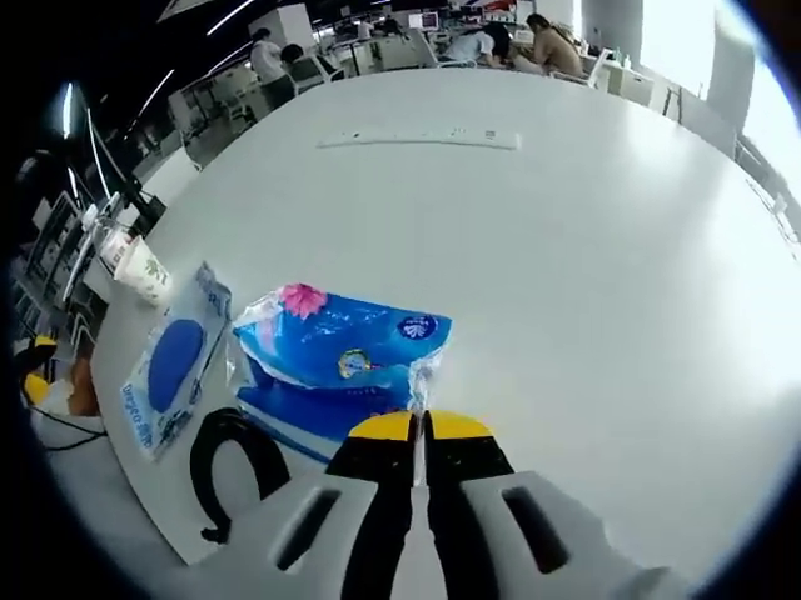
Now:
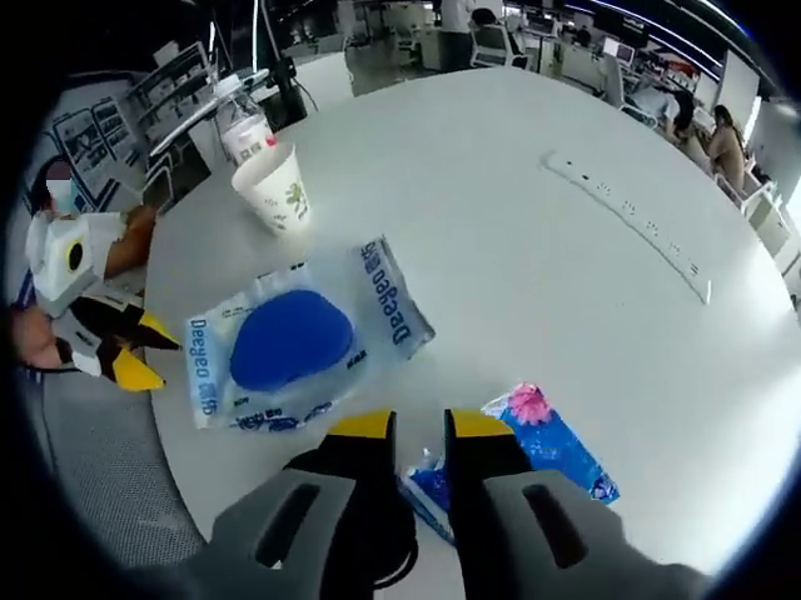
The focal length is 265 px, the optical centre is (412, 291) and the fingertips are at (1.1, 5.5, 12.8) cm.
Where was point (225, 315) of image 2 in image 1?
[140, 372]
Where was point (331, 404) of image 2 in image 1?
[199, 382]
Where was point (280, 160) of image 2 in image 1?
[135, 247]
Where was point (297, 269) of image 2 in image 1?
[167, 313]
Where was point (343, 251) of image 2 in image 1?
[192, 285]
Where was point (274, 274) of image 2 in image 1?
[157, 325]
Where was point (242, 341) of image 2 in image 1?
[151, 380]
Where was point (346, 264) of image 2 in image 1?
[194, 291]
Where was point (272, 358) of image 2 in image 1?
[169, 376]
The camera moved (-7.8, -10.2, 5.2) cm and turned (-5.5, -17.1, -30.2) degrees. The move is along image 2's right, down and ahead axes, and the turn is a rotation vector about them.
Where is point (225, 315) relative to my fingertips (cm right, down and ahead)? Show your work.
Same point in image 1: (140, 372)
Lens distortion: too large to triangulate
Estimated depth ≈ 19.5 cm
Right of the camera ≈ -16.8 cm
Down from the camera ≈ 2.2 cm
Offset = (right, down, depth) - fingertips = (-16.8, 2.2, 19.5) - (1.1, 5.5, 12.8) = (-17.9, -3.3, 6.7) cm
Would the fingertips close on that exact spot? no
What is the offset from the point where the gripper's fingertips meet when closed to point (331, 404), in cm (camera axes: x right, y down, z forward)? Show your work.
Same point in image 1: (199, 382)
Lens distortion: too large to triangulate
Estimated depth ≈ 15.8 cm
Right of the camera ≈ -5.4 cm
Down from the camera ≈ 7.5 cm
Offset = (right, down, depth) - fingertips = (-5.4, 7.5, 15.8) - (1.1, 5.5, 12.8) = (-6.5, 2.0, 3.0) cm
Would the fingertips close on that exact spot? no
